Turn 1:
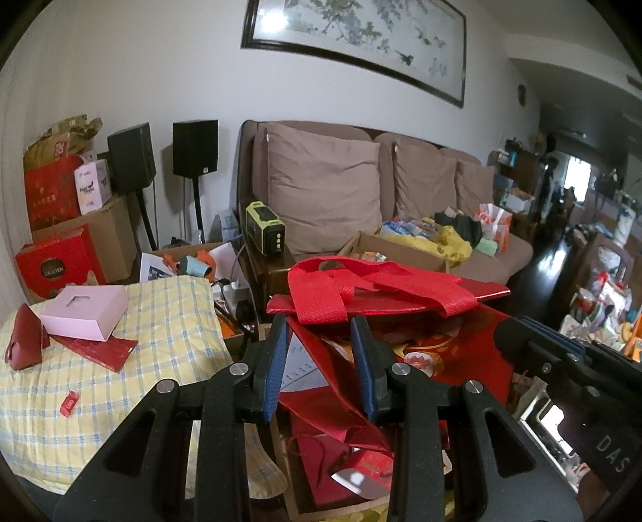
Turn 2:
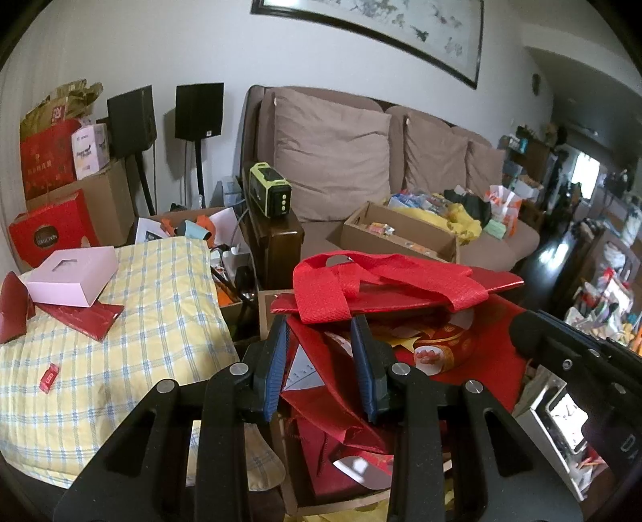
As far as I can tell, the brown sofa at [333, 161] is 86.9 cm from the camera.
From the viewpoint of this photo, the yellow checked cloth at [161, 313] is 27.5 cm away.
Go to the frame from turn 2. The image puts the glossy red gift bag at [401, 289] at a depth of 12.6 cm.
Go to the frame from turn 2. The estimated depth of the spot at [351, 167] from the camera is 90.8 cm.
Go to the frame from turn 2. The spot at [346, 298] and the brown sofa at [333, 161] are 83.2 cm apart.
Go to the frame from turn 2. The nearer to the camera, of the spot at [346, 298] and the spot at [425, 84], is the spot at [346, 298].
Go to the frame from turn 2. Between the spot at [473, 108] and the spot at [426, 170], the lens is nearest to the spot at [426, 170].
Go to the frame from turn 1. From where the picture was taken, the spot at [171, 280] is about 44.5 cm away.
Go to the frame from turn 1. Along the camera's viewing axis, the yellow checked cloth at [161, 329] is 33.2 cm out.
